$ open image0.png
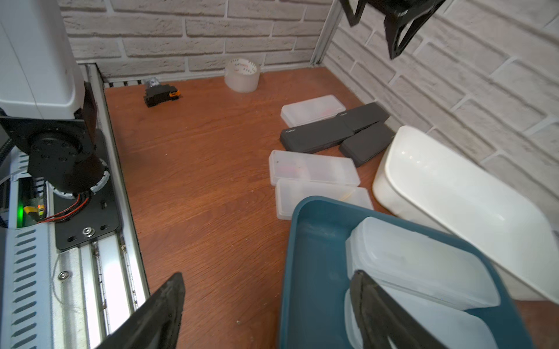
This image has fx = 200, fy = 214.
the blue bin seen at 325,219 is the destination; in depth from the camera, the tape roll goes closer
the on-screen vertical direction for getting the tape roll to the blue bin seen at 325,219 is down
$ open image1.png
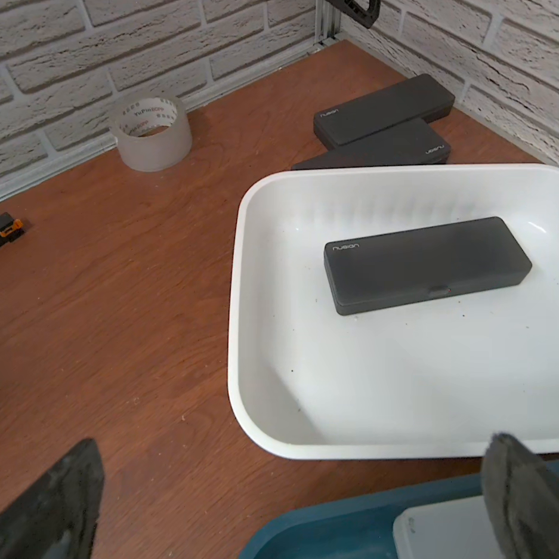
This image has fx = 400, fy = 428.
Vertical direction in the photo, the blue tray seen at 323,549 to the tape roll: up.
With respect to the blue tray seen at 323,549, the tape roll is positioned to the left in the frame.
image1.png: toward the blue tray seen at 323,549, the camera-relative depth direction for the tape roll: closer
